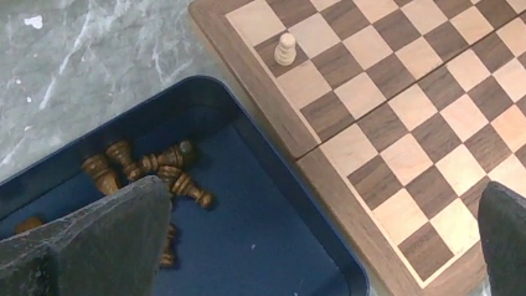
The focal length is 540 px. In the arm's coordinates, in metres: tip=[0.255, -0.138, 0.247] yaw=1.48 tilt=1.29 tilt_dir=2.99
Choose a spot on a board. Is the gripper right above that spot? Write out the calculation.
Board: at (448, 90)
Where the gripper would land: (253, 283)
Error right in the image ≈ 0.139 m
Error up in the image ≈ 0.150 m
Image right, in the arm's axes = (cos(yaw), sin(yaw)) = (cos(1.48), sin(1.48)) = (0.091, 0.996)
Image up, in the arm's axes = (-sin(yaw), cos(yaw)) = (-0.996, 0.091)
Move = error right × image right + error up × image up = 0.139 × (0.091, 0.996) + 0.150 × (-0.996, 0.091) = (-0.137, 0.152) m
Goal = tip + move = (0.255, -0.138) + (-0.137, 0.152) = (0.118, 0.014) m
Distance to move = √((-0.137)² + 0.152²) = 0.205 m
Lined up (within 0.02 m)? 0.205 ≥ 0.02, so no
